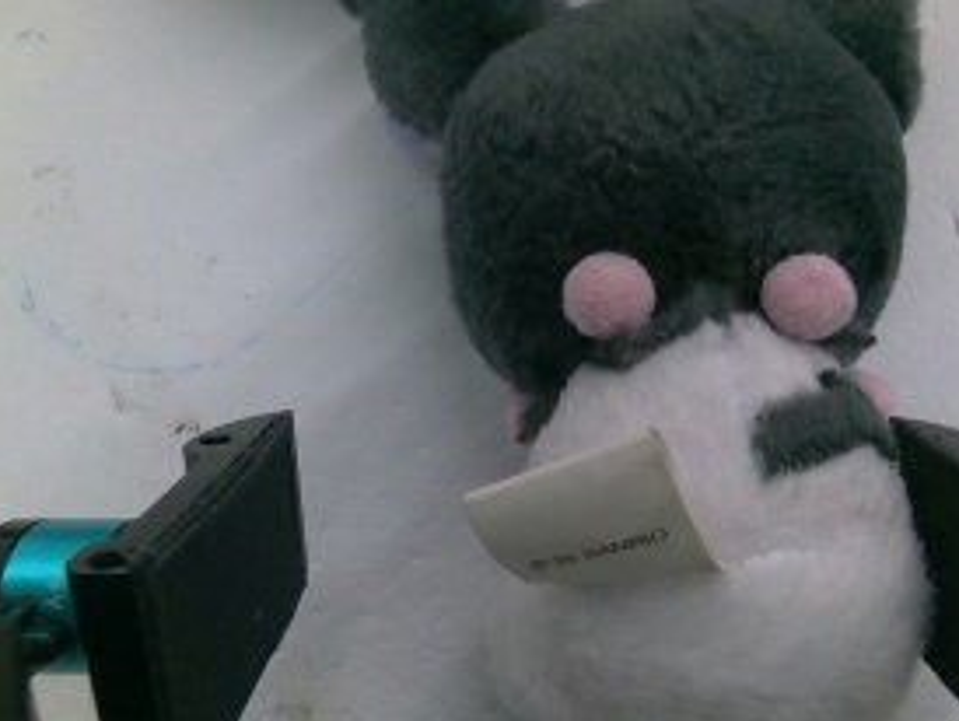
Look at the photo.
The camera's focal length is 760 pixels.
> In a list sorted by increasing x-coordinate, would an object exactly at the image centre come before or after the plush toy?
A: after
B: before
B
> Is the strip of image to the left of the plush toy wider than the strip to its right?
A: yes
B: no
A
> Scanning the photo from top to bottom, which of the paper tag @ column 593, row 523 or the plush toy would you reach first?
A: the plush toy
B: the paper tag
A
